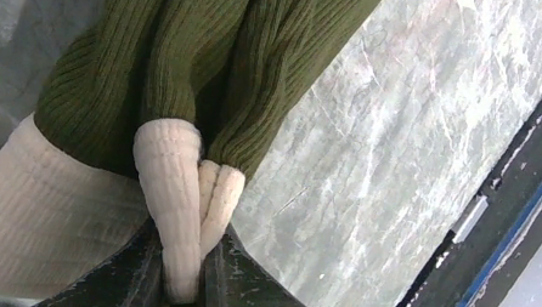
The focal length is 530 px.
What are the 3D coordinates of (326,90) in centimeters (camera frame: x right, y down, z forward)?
(1.8, -2.1, 18.2)

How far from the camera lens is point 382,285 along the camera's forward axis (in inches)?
10.54

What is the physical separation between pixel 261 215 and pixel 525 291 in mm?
308

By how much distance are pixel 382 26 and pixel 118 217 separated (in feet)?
0.381

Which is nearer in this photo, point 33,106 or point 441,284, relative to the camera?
point 33,106

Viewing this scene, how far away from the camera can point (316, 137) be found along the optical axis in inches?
7.43

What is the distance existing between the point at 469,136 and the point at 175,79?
0.194 meters

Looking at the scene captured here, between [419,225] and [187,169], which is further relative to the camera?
[419,225]

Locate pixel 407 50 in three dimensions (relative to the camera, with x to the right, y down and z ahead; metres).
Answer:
(0.050, -0.039, 0.203)

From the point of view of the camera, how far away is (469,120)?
0.842ft

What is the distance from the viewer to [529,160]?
31.9 cm

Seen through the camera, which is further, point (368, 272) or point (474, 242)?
point (474, 242)

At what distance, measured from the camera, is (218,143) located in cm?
11.3

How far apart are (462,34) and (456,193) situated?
0.091 m

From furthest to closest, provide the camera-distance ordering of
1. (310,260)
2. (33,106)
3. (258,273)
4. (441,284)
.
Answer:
(441,284), (310,260), (33,106), (258,273)

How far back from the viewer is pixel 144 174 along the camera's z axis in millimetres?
105

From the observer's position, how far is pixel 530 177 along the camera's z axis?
33.1 centimetres

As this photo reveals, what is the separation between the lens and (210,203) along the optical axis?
0.110 metres

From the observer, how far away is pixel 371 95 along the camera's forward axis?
199 millimetres

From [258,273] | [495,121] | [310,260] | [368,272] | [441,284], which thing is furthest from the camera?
[441,284]

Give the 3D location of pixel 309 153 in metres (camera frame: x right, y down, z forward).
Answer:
(0.013, 0.000, 0.189)

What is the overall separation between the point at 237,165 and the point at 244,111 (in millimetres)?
12

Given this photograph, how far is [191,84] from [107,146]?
2.2 centimetres
